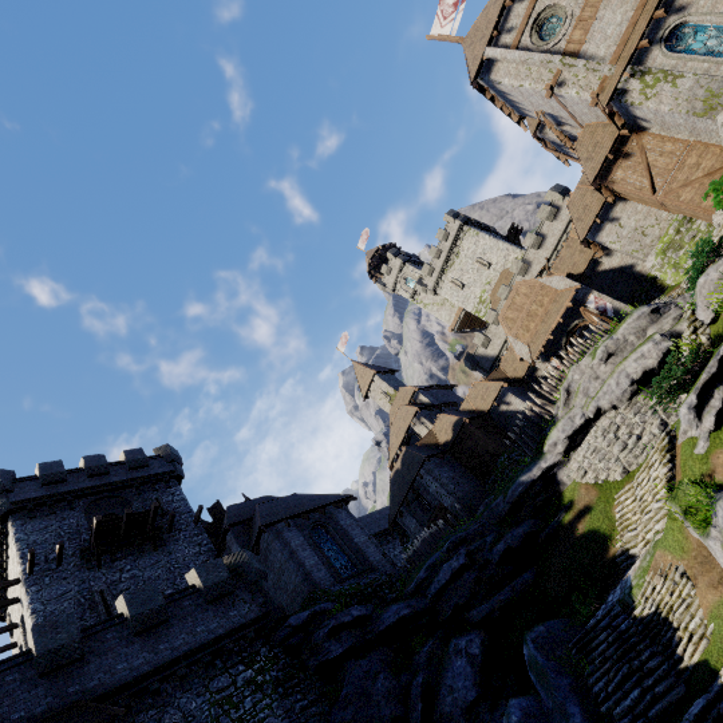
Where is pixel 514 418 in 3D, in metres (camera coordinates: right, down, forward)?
(11.93, 4.47, 32.36)

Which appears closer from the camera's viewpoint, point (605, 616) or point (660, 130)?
point (605, 616)

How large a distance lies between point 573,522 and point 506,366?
18.8m

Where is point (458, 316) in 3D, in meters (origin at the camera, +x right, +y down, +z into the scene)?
(14.23, -6.31, 61.69)

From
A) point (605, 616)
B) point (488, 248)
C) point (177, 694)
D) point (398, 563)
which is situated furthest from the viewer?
point (488, 248)

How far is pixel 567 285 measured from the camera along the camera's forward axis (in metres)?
29.5

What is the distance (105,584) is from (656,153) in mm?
38802

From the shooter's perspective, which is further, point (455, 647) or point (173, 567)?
point (173, 567)

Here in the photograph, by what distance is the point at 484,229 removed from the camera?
61.5 m

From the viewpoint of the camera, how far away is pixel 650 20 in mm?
20622

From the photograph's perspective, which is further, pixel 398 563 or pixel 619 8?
pixel 398 563

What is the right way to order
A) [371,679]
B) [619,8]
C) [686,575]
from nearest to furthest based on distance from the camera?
1. [686,575]
2. [371,679]
3. [619,8]

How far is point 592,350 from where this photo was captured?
2243 centimetres

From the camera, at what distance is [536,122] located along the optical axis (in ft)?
111

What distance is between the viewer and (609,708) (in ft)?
36.4

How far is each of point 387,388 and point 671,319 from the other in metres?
33.0

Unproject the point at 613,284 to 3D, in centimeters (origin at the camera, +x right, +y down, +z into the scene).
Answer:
(1810, -542, 3007)

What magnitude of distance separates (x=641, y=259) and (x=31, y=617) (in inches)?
1577

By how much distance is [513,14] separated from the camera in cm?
2604

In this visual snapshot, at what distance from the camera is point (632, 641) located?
12.0 meters

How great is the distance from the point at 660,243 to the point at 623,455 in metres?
14.3

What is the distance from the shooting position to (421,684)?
55.8ft

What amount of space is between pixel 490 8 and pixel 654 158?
47.3ft
